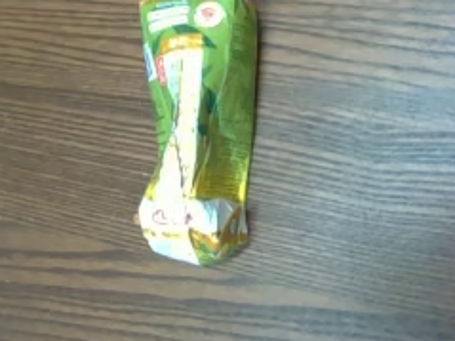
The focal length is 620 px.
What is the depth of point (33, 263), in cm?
39.5
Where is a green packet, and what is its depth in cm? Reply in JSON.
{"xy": [198, 20], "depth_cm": 30.6}
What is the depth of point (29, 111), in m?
0.401
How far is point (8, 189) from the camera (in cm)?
40.6
